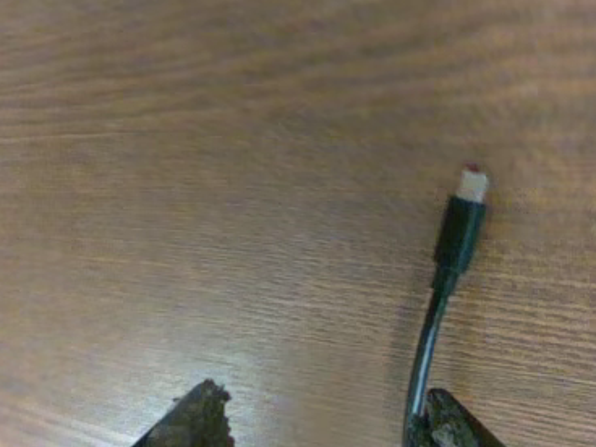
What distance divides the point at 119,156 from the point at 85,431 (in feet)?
0.476

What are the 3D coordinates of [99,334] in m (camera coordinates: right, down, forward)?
(-0.092, 0.052, 0.250)

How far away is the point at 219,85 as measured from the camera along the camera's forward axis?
185 millimetres

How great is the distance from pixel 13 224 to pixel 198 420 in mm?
242

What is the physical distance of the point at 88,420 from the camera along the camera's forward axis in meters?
0.268

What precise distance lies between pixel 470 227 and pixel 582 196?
2.7 centimetres

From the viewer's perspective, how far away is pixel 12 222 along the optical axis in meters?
0.282

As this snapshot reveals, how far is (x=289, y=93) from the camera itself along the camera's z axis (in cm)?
16.8

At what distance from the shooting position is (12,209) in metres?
0.280

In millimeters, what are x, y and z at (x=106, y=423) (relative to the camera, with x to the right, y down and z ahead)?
(-92, 96, 258)

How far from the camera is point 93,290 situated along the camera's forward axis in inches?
9.77

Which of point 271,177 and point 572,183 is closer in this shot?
point 572,183

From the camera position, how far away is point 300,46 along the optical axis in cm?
16.3

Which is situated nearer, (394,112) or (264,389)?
(394,112)

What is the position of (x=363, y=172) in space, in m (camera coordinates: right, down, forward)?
(0.020, -0.015, 0.157)

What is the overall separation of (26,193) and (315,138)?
0.175 meters

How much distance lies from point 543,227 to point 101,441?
0.233 metres

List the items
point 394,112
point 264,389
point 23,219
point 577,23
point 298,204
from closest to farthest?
1. point 577,23
2. point 394,112
3. point 298,204
4. point 264,389
5. point 23,219

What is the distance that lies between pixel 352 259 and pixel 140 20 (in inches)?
4.90

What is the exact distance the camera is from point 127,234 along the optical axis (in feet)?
0.744

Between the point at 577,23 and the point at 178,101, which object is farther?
the point at 178,101

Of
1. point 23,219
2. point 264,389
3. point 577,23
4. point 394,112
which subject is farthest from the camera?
point 23,219

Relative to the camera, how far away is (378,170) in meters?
0.154
